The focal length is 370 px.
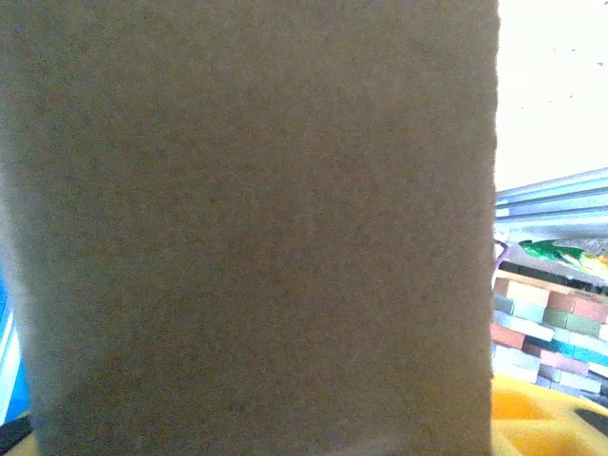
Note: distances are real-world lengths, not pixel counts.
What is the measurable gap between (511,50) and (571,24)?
0.056 ft

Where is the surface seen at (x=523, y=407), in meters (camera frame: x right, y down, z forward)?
(0.038, 0.030, 0.063)

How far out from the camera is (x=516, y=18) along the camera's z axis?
0.10 meters

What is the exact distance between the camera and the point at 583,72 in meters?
0.11

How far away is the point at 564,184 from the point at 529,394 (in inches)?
7.72

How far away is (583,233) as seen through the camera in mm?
312

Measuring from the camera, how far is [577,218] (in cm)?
27.7

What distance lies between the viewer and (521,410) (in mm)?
62

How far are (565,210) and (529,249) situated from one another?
13.6 cm

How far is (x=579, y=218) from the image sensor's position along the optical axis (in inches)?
10.83

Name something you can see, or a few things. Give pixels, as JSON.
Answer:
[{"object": "box", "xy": [247, 228]}]

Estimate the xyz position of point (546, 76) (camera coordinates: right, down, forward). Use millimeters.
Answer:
(77, -50, 117)

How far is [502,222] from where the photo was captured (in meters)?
0.36

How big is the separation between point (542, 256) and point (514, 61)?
1.114 feet

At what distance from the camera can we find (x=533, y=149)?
7.03 inches
